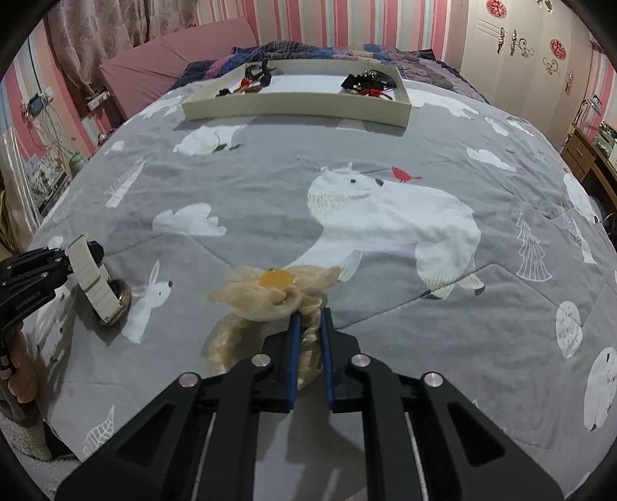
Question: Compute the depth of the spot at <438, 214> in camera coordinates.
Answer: 17.4 cm.

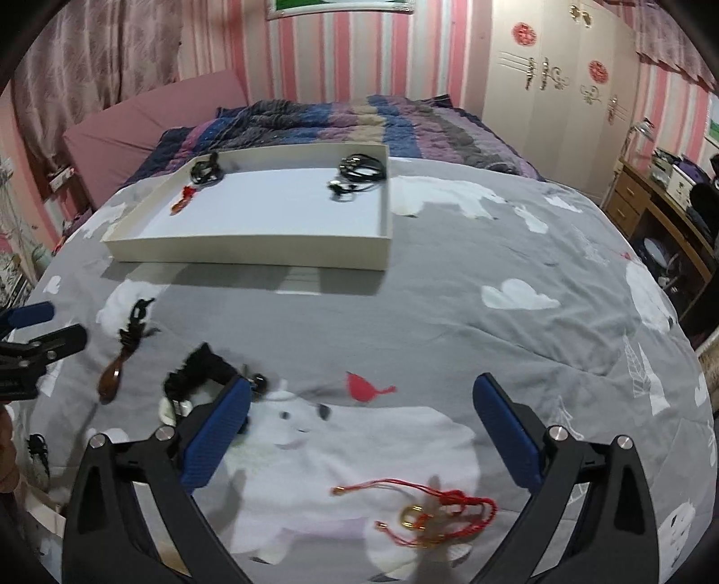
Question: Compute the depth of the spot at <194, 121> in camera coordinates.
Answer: 155.1 cm.

